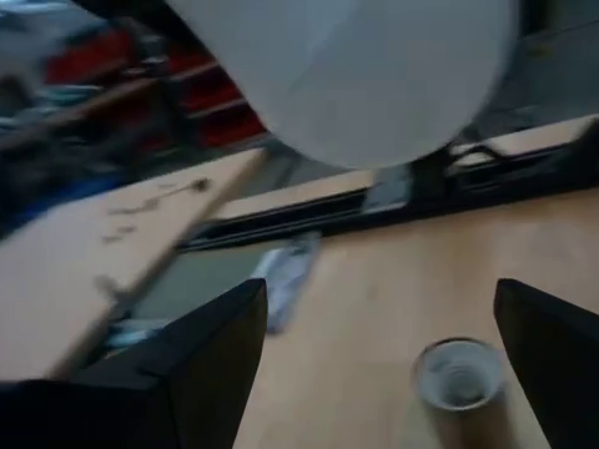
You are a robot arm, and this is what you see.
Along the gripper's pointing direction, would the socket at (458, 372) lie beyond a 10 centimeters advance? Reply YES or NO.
NO

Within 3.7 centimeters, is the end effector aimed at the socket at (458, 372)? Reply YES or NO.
NO

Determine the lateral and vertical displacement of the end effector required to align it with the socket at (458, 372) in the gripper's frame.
4.2 centimeters to the right and 7.5 centimeters down

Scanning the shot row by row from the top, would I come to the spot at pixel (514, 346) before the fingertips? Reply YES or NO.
NO

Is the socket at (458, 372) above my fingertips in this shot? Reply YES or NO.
NO

